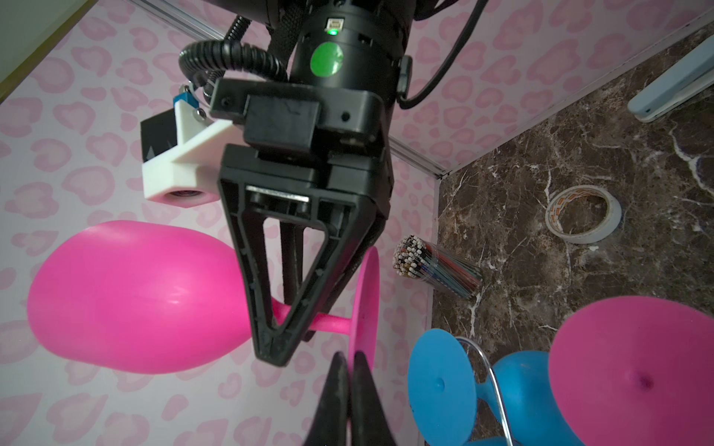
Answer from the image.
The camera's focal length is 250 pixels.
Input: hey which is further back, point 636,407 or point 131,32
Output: Point 131,32.
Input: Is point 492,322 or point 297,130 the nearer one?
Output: Point 297,130.
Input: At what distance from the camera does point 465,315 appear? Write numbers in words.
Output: Fifty-six centimetres.
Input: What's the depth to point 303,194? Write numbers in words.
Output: Ten centimetres.
